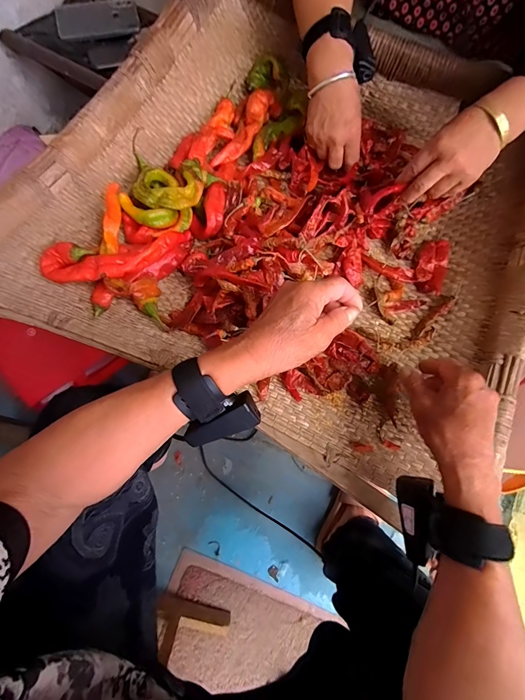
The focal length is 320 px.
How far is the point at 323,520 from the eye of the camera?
703mm

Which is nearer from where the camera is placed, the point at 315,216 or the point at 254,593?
the point at 315,216

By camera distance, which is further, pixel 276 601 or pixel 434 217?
pixel 276 601

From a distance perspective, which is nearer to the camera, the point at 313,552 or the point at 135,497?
the point at 135,497

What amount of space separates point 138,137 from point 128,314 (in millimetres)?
255

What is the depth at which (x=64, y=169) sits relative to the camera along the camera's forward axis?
1.292 feet

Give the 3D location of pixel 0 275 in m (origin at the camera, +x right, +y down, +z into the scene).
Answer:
(-0.303, -0.086, 0.374)

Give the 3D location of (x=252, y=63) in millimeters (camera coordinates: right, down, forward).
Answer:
(-17, -477, 539)

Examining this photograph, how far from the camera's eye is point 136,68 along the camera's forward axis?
0.421m

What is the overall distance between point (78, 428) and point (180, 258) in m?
0.257

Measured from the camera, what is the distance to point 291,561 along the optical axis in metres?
0.679

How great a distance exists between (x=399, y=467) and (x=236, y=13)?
2.280ft

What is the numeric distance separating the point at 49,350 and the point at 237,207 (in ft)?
1.649

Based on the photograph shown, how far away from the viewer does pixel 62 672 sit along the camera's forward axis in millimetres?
223

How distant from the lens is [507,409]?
347 mm

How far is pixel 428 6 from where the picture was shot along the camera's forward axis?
50.3cm

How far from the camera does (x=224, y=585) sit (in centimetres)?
65.2

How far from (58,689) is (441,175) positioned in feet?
1.932

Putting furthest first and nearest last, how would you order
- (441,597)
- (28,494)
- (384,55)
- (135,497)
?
(384,55) → (135,497) → (441,597) → (28,494)

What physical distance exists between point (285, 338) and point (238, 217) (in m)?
0.254

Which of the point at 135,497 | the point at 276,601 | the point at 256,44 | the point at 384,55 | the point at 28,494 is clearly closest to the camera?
the point at 28,494

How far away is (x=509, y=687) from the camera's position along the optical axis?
201 millimetres

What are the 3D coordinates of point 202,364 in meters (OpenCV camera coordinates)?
(-0.048, 0.012, 0.262)
